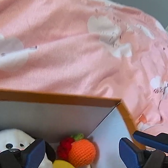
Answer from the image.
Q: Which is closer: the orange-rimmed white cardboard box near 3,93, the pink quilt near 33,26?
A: orange-rimmed white cardboard box
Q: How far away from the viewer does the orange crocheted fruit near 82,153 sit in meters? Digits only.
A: 0.246
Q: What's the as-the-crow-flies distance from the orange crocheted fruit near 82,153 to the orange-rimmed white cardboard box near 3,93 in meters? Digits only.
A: 0.142
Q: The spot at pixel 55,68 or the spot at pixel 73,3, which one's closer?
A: spot at pixel 55,68
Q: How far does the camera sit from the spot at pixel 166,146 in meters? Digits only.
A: 0.156
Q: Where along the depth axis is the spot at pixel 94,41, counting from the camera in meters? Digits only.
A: 0.425
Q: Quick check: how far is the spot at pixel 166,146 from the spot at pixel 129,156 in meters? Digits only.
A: 0.067
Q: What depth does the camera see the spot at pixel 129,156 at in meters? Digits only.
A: 0.111
